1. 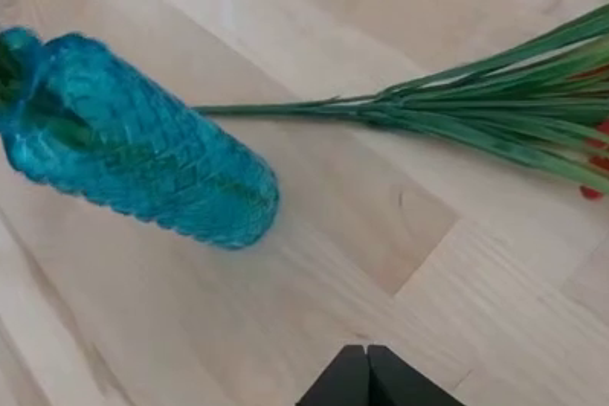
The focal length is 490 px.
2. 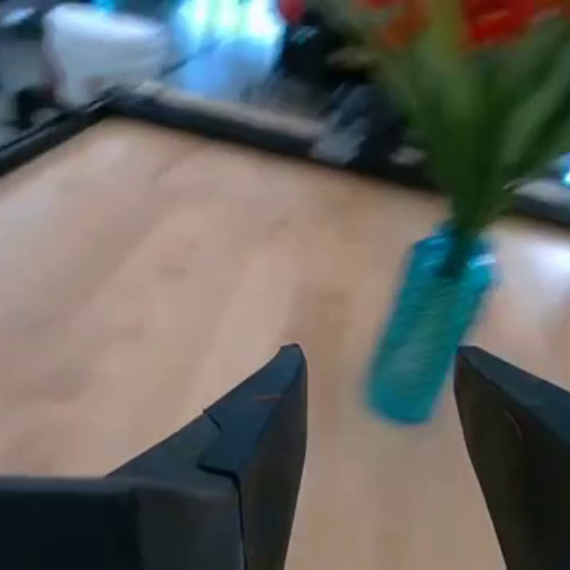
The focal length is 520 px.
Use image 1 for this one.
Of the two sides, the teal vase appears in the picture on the left.
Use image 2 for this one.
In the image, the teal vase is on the right.
